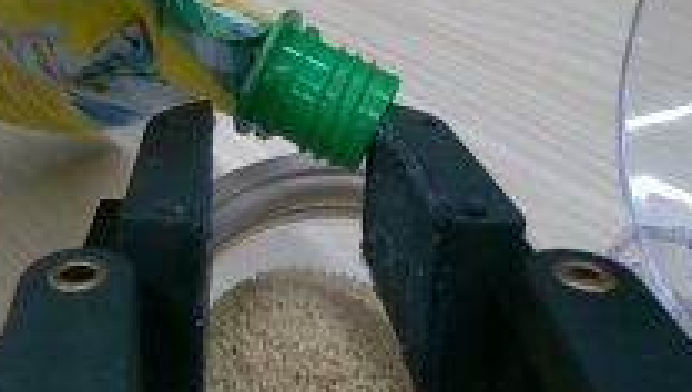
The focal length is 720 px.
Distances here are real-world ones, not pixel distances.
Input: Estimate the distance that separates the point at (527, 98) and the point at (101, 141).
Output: 17.1cm
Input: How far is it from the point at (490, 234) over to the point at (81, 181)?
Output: 21.3cm
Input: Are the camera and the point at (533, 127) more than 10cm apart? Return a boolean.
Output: True
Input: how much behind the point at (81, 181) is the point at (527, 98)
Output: 4.5cm
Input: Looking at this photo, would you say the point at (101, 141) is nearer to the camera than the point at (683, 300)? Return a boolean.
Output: False
